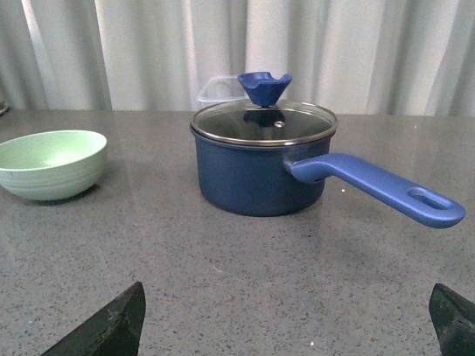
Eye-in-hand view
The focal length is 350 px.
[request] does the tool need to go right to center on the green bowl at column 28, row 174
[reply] No.
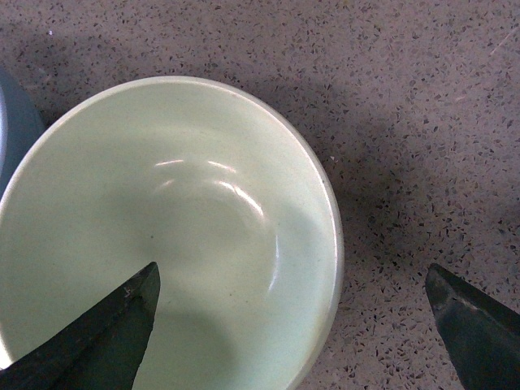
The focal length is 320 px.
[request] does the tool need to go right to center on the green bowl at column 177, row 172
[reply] No.
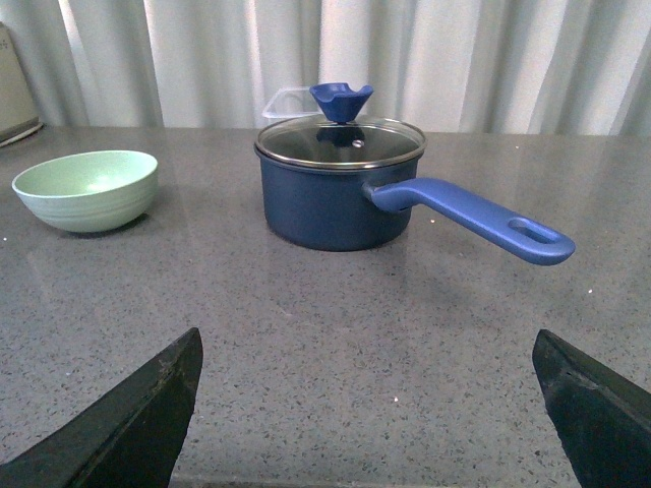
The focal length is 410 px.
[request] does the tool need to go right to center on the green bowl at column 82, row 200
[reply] No.
